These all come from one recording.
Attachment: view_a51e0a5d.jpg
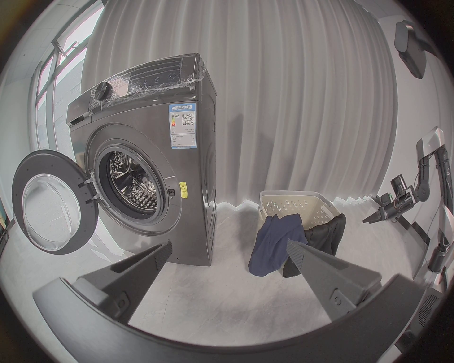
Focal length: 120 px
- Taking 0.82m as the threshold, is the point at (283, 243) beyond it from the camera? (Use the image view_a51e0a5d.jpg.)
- nope
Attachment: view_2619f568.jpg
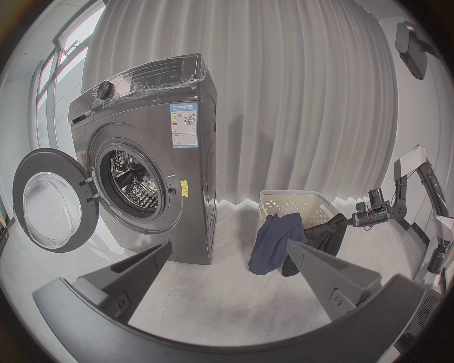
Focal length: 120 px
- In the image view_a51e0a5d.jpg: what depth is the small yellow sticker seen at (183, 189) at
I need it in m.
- 0.345m
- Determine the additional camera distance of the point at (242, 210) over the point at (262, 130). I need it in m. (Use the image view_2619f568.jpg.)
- 0.191m
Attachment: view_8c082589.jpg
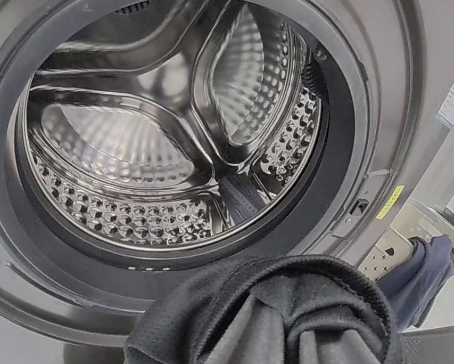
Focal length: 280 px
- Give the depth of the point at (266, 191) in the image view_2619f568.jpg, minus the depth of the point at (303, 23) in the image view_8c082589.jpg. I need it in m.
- 0.449m
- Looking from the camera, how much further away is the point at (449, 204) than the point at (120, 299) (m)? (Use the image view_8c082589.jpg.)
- 1.607m
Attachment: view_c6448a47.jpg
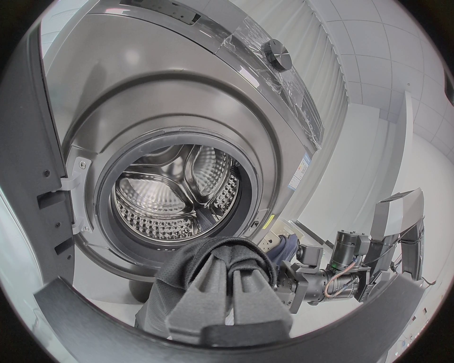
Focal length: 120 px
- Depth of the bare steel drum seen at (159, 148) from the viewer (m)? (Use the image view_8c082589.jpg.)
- 0.512m
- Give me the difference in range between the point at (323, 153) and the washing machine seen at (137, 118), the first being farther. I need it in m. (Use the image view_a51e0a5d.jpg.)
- 0.589m
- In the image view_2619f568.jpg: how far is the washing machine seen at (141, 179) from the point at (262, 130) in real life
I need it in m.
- 0.877m
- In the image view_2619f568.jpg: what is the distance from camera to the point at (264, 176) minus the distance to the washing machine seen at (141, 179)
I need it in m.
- 0.246m
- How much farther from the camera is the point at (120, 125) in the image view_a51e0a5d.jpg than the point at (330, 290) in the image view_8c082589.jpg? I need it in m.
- 0.194m
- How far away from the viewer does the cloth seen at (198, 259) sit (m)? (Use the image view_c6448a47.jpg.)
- 0.067m
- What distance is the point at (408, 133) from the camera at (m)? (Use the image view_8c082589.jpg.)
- 0.255m
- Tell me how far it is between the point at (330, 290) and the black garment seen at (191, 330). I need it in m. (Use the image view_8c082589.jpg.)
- 0.044m
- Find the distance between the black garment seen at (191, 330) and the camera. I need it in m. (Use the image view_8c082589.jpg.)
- 0.084m
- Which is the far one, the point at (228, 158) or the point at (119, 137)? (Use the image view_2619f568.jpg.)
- the point at (228, 158)
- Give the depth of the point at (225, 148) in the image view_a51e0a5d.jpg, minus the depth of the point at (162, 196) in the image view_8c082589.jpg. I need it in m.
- 0.328m
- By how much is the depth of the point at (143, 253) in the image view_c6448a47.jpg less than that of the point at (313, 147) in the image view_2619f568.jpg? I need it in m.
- 0.604m
